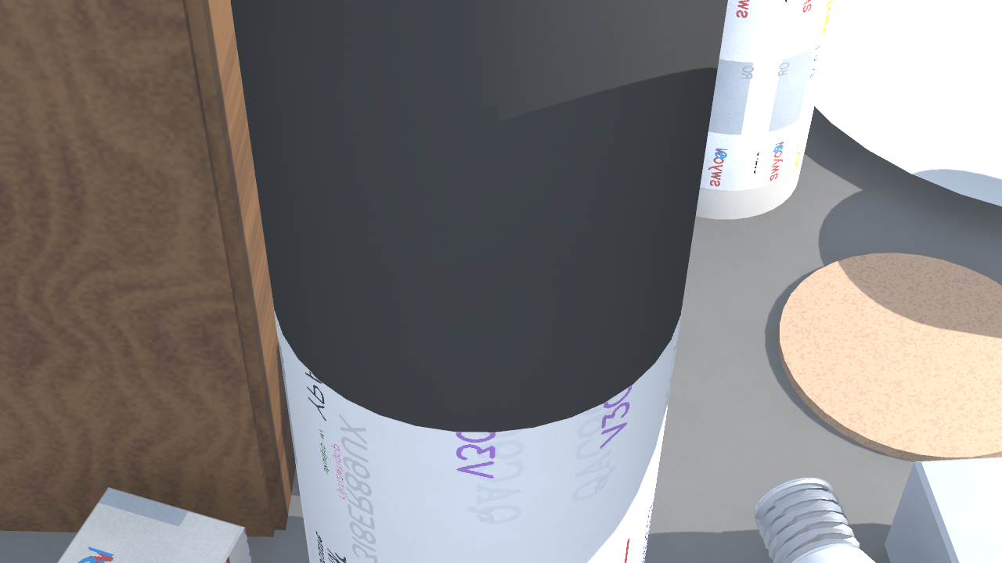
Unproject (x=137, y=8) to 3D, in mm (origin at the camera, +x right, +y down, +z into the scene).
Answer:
(-79, -59, 299)

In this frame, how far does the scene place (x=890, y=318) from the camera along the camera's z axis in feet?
1.64

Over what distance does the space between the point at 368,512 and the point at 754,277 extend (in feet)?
0.87

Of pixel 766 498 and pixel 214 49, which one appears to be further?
pixel 766 498

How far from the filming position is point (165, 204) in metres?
0.34

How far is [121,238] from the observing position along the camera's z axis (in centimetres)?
34.5

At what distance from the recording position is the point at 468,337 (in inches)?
9.69

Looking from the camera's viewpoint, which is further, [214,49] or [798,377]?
[798,377]

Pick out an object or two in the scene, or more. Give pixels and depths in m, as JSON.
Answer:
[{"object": "coaster", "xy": [899, 354], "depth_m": 0.488}]

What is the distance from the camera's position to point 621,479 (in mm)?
295

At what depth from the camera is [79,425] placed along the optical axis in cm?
39.7

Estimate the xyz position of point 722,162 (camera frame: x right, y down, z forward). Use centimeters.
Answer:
(8.5, -4.6, 52.5)

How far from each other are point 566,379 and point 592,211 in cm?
4.1

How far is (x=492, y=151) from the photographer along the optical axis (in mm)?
217

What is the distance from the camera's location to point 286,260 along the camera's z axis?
25.8 cm

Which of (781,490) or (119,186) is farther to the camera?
(781,490)

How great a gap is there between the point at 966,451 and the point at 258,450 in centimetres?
23.2

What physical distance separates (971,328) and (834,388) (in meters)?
0.06
